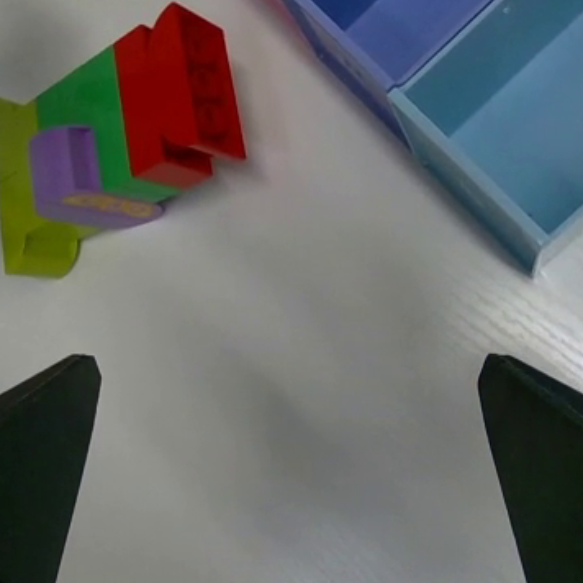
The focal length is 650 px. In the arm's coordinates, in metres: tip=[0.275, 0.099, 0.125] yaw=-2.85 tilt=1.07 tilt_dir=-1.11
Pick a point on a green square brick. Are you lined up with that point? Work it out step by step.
Green square brick: pixel (84, 100)
Spot straight below the gripper: (386, 388)
Offset right in the image ~ -0.123 m
Offset up in the image ~ 0.129 m
Image right, in the arm's axes = (cos(yaw), sin(yaw)) = (cos(-2.85), sin(-2.85)) = (-0.958, -0.287)
Image up, in the arm's axes = (-sin(yaw), cos(yaw)) = (0.287, -0.958)
Move = offset right * image right + offset up * image up = -0.123 * (-0.958, -0.287) + 0.129 * (0.287, -0.958) = (0.155, -0.088) m
Goal = tip + move = (0.275, 0.099) + (0.155, -0.088) = (0.430, 0.011) m
Distance to move = sqrt(0.155**2 + (-0.088)**2) = 0.178 m
Lined up (within 0.02 m)? 0.178 >= 0.02, so no
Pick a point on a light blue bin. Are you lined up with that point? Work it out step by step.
Light blue bin: pixel (539, 113)
Spot straight below the gripper: (386, 388)
Offset right in the image ~ 0.071 m
Offset up in the image ~ 0.114 m
Image right, in the arm's axes = (cos(yaw), sin(yaw)) = (cos(-2.85), sin(-2.85)) = (-0.958, -0.287)
Image up, in the arm's axes = (-sin(yaw), cos(yaw)) = (0.287, -0.958)
Move = offset right * image right + offset up * image up = 0.071 * (-0.958, -0.287) + 0.114 * (0.287, -0.958) = (-0.035, -0.130) m
Goal = tip + move = (0.275, 0.099) + (-0.035, -0.130) = (0.240, -0.031) m
Distance to move = sqrt((-0.035)**2 + (-0.130)**2) = 0.135 m
Lined up (within 0.02 m)? 0.135 >= 0.02, so no
